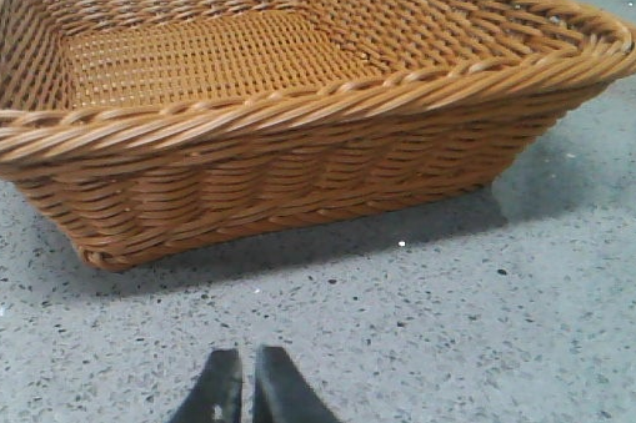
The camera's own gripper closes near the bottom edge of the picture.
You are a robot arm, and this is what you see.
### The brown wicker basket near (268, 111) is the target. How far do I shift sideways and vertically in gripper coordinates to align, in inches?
right by 0.3 inches and up by 1.8 inches

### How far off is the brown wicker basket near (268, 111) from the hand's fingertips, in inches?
3.6 inches

